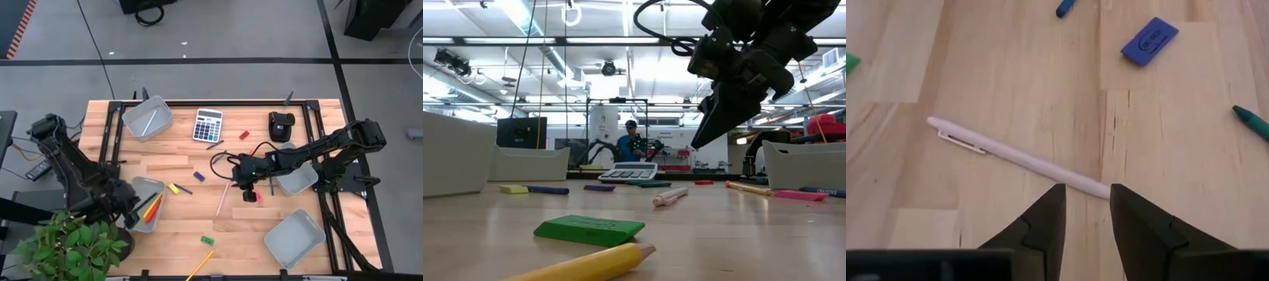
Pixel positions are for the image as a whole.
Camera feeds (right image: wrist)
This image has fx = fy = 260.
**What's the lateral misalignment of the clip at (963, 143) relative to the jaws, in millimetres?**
My estimate is 85 mm to the left.

